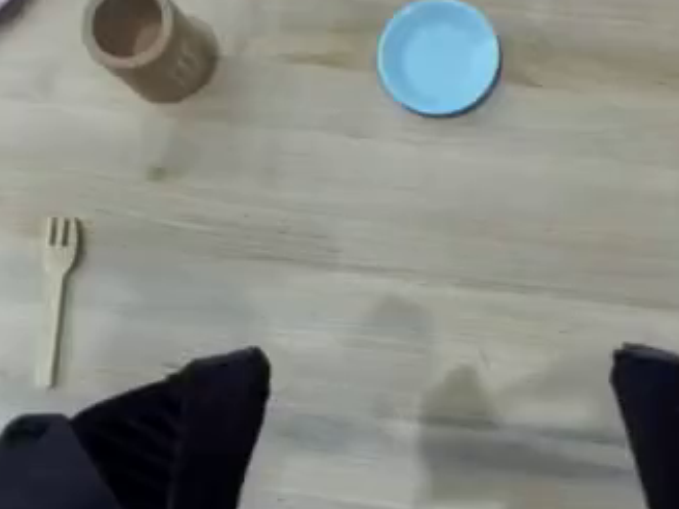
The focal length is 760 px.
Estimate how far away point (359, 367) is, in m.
0.488
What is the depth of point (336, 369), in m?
0.489
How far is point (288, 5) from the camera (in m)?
0.513
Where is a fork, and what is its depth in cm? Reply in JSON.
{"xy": [61, 232], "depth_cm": 50.9}
